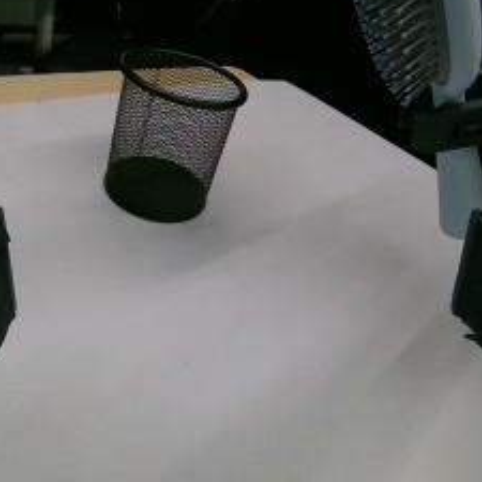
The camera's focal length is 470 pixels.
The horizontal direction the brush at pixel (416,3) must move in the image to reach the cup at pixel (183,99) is left.
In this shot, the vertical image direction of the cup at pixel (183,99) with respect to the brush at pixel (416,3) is down.
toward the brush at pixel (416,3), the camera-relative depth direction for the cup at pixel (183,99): closer
